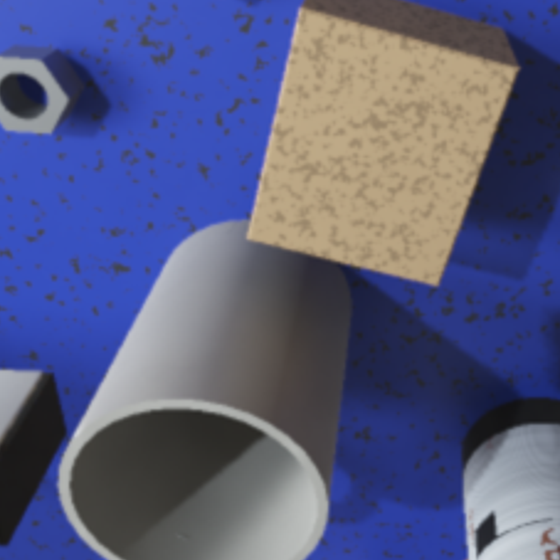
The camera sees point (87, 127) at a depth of 270 mm.
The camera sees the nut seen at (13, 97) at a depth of 261 mm.
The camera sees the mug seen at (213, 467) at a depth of 282 mm.
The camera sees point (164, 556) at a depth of 253 mm.
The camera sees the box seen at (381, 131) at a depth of 207 mm.
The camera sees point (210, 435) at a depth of 293 mm.
